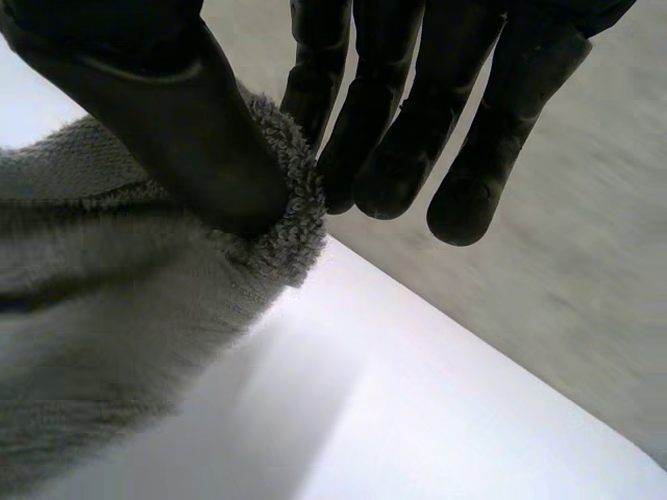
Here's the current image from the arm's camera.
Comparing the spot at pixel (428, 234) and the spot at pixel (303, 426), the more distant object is the spot at pixel (428, 234).
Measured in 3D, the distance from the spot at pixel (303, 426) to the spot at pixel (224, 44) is 22.5 inches.
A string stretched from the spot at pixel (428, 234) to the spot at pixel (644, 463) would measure 15.8 inches.
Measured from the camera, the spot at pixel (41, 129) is 18.0 inches away.
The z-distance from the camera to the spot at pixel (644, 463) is 20.6 inches.
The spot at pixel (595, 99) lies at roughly 19.3 inches from the camera.
